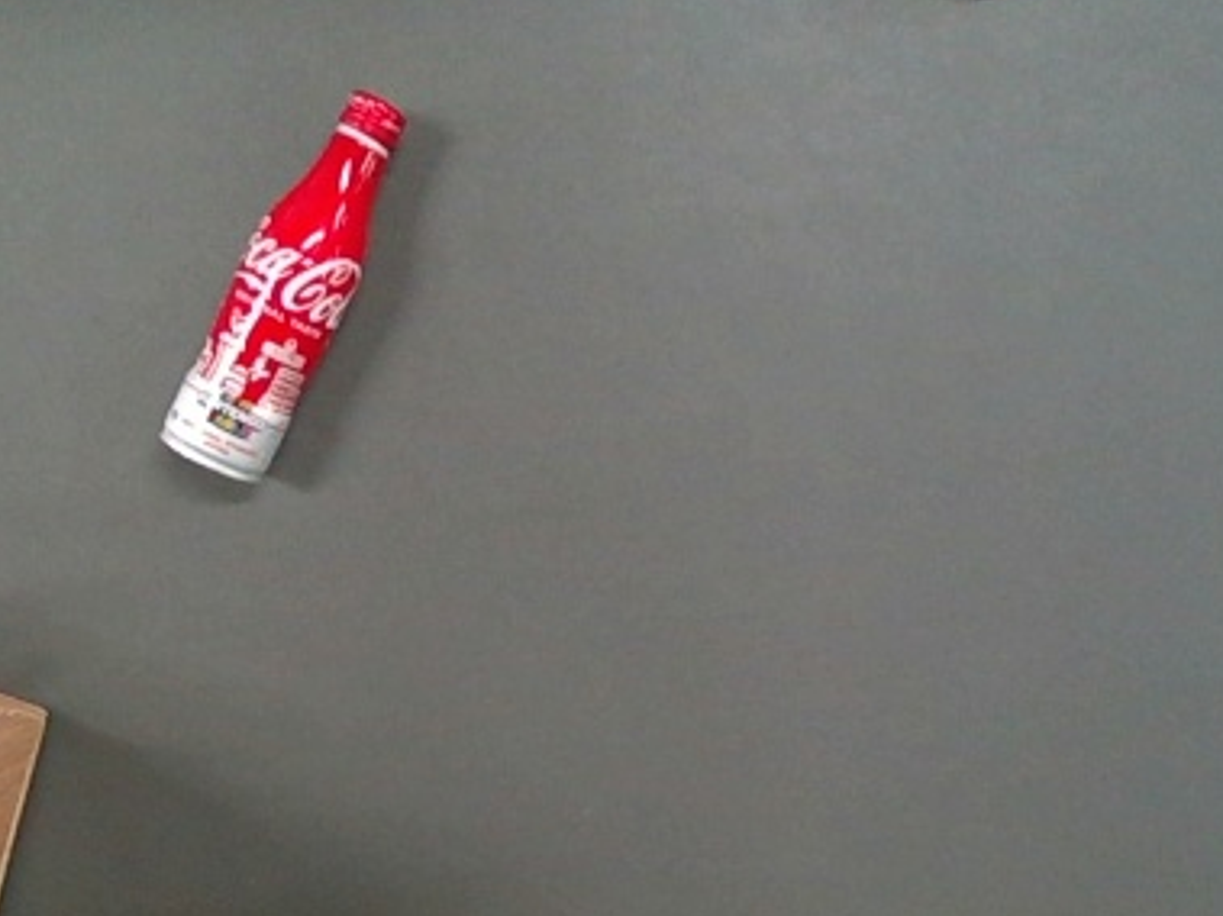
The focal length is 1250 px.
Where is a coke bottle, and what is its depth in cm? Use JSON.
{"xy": [301, 269], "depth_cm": 56.7}
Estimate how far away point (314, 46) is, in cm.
58.6
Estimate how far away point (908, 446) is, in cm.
60.9
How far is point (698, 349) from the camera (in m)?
0.604
